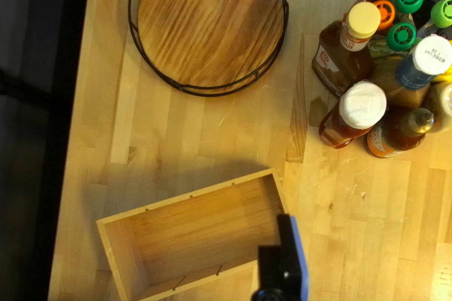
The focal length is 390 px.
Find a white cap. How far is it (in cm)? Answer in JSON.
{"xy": [363, 100], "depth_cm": 46.5}
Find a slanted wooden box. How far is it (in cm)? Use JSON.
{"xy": [179, 241], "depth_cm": 61.4}
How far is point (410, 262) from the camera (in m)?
0.609
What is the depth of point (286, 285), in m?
0.110
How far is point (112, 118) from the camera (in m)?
0.626
